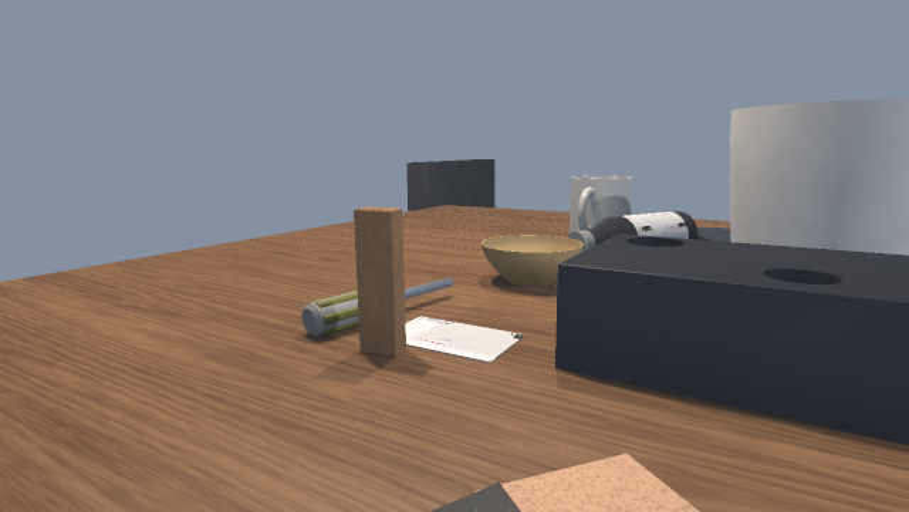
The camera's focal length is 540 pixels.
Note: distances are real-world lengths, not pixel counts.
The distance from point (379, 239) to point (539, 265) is 19.0 centimetres.
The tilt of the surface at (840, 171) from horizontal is 85°.
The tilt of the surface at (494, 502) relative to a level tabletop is 11°.
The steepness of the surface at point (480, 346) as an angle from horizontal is 0°.
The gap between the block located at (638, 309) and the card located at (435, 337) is 3.6 centimetres.
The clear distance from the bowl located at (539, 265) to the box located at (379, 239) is 15.6 centimetres.
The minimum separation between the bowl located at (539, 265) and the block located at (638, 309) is 6.8 centimetres.
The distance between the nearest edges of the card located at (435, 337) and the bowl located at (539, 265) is 10.2 centimetres.
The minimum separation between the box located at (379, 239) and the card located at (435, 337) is 0.6 centimetres.
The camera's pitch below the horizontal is 11°.
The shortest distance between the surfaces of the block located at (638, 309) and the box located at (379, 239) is 9.4 centimetres.
